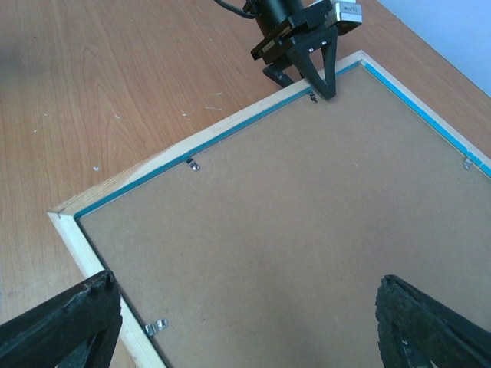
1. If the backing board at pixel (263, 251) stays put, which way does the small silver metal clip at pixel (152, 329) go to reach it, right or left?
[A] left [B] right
[B]
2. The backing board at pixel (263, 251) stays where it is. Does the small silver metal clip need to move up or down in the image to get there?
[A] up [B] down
[A]
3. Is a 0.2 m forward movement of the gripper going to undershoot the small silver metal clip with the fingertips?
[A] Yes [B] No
[B]
